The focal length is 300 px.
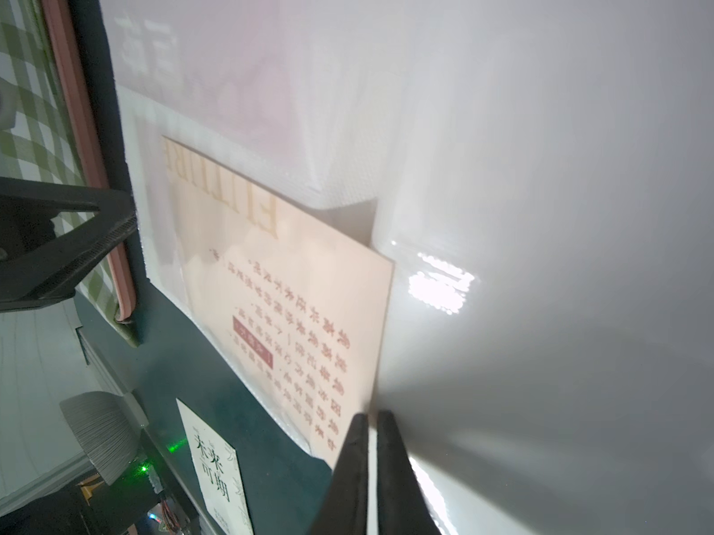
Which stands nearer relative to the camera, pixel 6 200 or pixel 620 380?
pixel 620 380

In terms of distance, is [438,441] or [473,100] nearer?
[473,100]

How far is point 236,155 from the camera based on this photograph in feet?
0.355

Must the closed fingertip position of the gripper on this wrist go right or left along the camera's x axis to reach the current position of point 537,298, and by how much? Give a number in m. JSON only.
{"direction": "right", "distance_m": 0.037}

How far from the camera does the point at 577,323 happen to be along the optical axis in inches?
2.39

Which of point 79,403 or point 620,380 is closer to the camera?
point 620,380

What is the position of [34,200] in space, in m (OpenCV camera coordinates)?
(-0.154, -0.030, 0.145)

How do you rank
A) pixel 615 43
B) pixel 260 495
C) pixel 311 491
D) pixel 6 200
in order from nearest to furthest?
pixel 615 43 → pixel 6 200 → pixel 311 491 → pixel 260 495

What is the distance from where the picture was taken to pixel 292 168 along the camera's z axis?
9.2cm

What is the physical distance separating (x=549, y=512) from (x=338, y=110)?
0.378 ft

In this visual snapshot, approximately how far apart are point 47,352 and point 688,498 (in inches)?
30.97

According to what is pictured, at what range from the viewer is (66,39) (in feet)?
0.585

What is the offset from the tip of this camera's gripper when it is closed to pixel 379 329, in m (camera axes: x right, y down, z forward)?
(0.005, -0.031, 0.001)

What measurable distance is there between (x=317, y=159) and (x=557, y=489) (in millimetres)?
106

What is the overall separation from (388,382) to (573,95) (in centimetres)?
8.8

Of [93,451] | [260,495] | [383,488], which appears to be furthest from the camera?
[93,451]

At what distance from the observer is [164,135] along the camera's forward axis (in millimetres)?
141

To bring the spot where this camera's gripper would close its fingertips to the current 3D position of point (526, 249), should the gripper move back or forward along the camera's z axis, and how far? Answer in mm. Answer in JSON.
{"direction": "back", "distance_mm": 34}

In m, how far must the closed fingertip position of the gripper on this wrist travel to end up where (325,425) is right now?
0.044

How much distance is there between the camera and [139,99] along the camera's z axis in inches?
5.91

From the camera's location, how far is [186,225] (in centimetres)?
15.6

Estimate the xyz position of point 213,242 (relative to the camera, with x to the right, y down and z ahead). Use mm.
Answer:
(-67, -11, 141)

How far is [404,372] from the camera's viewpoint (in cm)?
9.9

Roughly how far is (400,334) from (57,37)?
25.5 centimetres

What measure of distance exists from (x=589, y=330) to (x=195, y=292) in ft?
0.598

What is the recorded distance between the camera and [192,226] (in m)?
0.151

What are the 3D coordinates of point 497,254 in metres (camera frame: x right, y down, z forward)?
(0.031, -0.003, 0.065)
